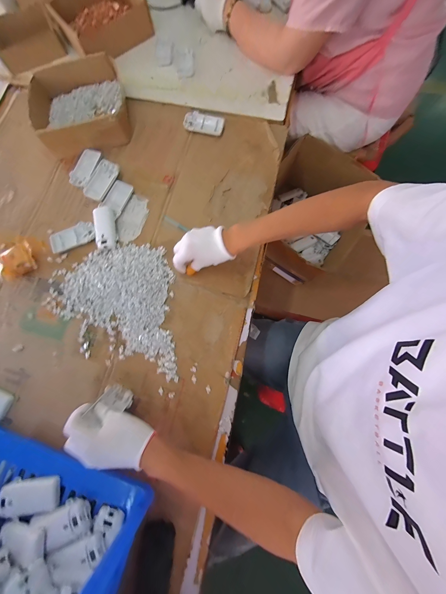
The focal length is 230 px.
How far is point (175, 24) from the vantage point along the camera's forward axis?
24.10 inches

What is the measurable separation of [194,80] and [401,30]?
0.46 meters

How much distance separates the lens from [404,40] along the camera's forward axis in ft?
1.65

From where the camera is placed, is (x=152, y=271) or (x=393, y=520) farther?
(x=152, y=271)

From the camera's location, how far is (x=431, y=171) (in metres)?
1.23

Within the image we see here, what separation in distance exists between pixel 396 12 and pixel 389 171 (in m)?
0.91

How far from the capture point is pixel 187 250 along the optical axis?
16.05 inches

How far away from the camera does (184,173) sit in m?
0.53

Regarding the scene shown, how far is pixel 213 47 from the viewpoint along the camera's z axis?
0.59 meters

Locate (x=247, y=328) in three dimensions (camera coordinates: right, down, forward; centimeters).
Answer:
(4.9, 6.4, 45.9)

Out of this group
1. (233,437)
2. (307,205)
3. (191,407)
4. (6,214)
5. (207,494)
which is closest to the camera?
(207,494)

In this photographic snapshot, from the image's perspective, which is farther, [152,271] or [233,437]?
[233,437]

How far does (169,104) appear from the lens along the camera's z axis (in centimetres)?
56.8

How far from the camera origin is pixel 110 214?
498 mm

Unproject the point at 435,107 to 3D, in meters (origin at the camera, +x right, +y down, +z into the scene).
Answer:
(1.159, -1.033, 1.240)

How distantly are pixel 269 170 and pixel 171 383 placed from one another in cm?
51.6

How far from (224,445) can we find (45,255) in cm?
53.2

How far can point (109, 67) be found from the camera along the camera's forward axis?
1.789ft

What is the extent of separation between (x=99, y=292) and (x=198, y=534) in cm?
46.3

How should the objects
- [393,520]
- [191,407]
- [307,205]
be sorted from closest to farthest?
1. [393,520]
2. [307,205]
3. [191,407]

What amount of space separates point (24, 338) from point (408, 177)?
5.727 feet

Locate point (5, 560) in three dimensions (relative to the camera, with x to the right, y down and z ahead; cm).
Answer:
(-30.8, 37.4, 32.3)
